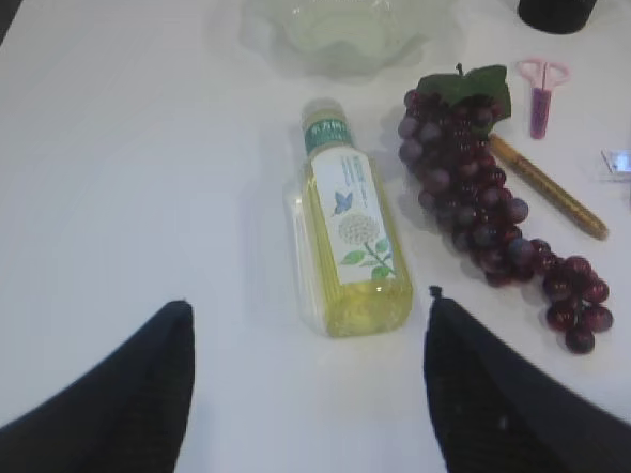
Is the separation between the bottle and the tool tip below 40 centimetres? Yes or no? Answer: Yes.
